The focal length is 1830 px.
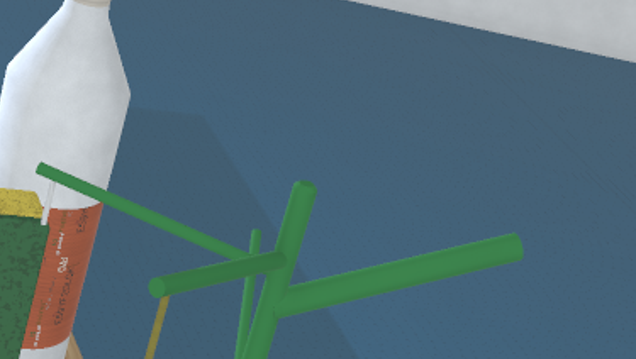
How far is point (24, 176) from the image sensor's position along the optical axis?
1247 mm

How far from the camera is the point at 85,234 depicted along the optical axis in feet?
4.215

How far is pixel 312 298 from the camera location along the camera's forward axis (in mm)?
790

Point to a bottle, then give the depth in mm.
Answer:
(66, 132), 1232 mm

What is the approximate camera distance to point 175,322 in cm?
274.5

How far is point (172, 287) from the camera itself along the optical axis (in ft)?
2.308

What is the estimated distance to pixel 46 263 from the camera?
1.274 metres

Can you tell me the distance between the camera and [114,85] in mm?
1244
